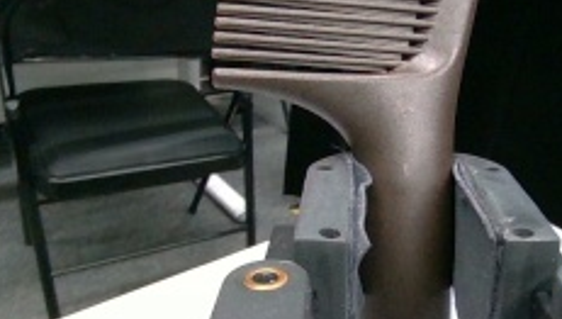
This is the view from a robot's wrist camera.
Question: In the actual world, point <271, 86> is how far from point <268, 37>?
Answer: 9 millimetres

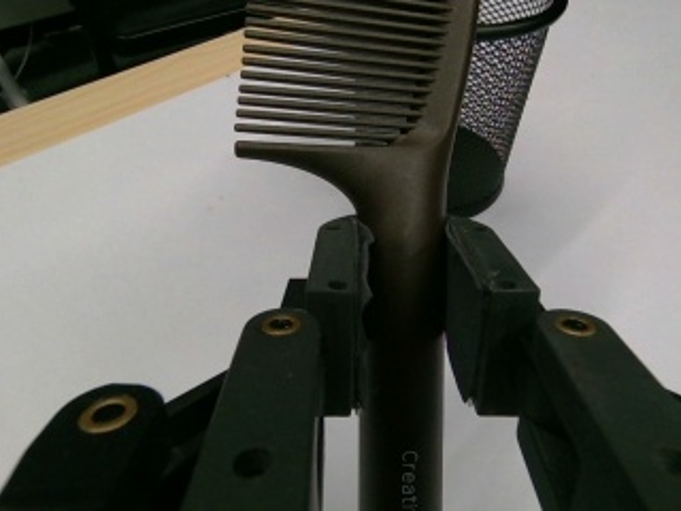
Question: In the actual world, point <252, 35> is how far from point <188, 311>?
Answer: 129 millimetres

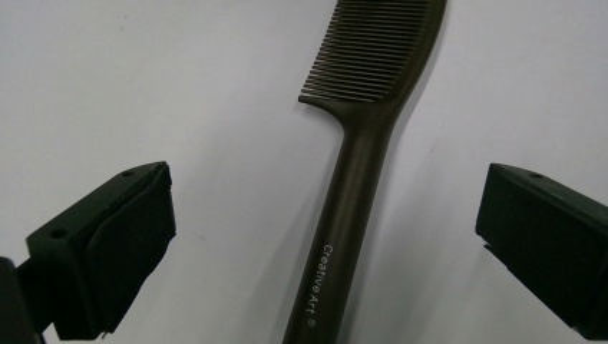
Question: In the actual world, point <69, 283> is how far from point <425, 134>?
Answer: 128 millimetres

